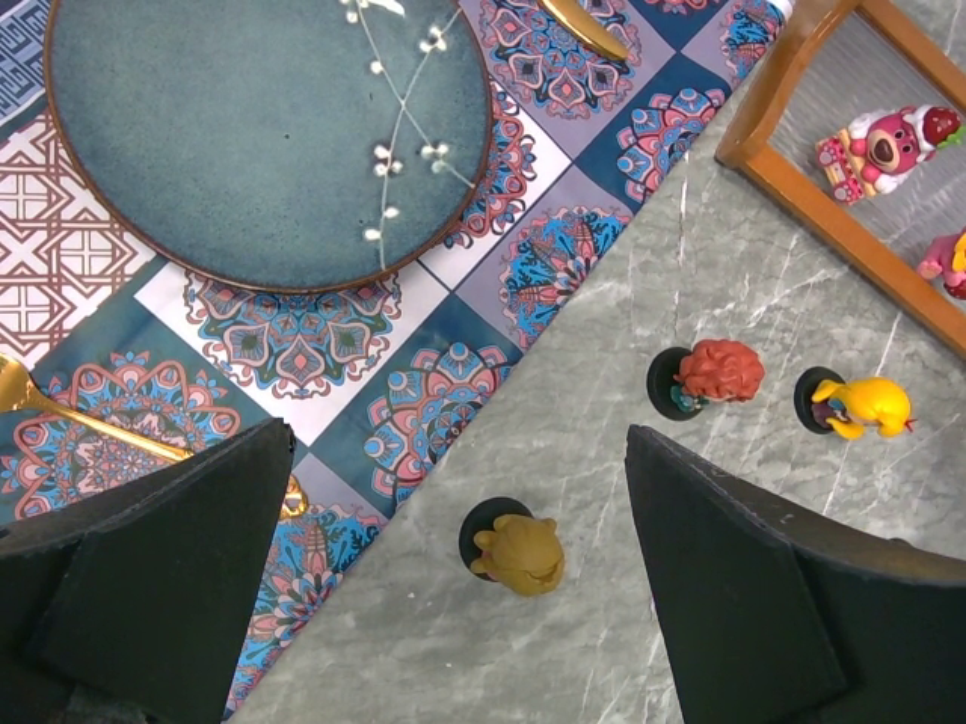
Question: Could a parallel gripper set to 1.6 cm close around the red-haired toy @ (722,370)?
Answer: Nope

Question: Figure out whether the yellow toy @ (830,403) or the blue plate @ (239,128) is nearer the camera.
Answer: The blue plate

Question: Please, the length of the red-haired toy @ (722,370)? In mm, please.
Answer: 67 mm

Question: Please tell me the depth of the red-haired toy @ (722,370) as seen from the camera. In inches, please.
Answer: 12.8 in

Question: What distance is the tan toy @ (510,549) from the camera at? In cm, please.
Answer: 28.8 cm

